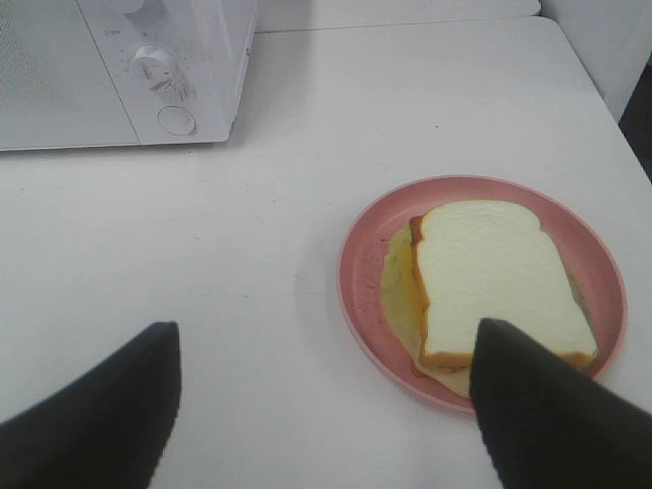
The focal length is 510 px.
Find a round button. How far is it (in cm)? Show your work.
Location: (175, 119)
Edge pixels: (159, 120), (195, 120)
Span in pixels = 195 - 159 = 36 px
Actual span ~ 3.5 cm
Distance = focal length * actual span / span in pixels = 510 * 3.5 / 36 = 49.6 cm
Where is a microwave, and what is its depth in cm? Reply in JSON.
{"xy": [98, 71], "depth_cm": 46.6}
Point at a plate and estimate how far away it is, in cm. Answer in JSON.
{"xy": [589, 262], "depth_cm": 39.6}
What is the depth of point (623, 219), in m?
0.445
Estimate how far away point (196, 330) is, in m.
0.403
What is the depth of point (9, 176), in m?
0.537
